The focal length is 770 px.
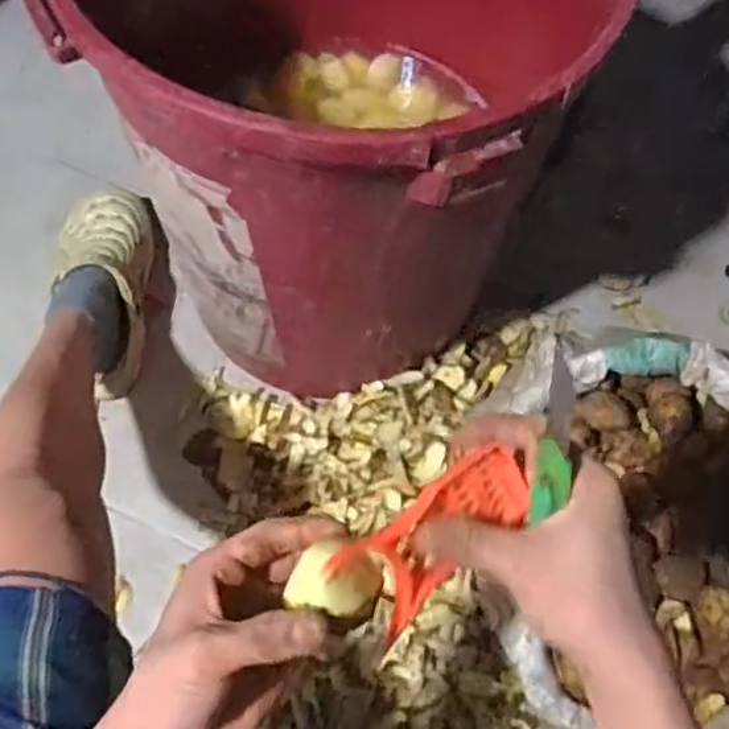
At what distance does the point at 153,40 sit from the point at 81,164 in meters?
0.312

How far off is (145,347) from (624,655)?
0.780m

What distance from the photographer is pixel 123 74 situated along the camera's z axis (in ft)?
1.639

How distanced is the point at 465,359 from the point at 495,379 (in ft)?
0.164

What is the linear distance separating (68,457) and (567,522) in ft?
1.478

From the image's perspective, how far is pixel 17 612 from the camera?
499 mm

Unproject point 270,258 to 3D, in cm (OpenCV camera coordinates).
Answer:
(-7.9, -8.9, 64.9)

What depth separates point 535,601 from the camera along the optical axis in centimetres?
37.2

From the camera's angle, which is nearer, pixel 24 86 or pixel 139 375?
pixel 139 375

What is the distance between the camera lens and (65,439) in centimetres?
67.2

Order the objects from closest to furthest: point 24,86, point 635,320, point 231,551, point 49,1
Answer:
point 231,551
point 49,1
point 635,320
point 24,86

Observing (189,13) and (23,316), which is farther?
(23,316)

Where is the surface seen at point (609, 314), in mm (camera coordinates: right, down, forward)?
(334, -67, 1054)

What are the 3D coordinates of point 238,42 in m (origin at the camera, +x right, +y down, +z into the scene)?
(-0.149, -0.380, 0.914)

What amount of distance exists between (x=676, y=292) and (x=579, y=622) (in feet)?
2.637

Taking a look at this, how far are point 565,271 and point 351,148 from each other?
26.78 inches

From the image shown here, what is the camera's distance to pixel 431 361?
3.093 ft

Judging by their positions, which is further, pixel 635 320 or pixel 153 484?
pixel 635 320

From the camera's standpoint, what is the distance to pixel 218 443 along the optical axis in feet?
3.115

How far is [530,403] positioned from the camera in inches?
33.78

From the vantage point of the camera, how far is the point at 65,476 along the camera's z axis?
0.633 meters

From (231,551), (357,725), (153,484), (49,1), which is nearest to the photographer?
(231,551)

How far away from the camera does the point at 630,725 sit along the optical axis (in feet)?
1.151
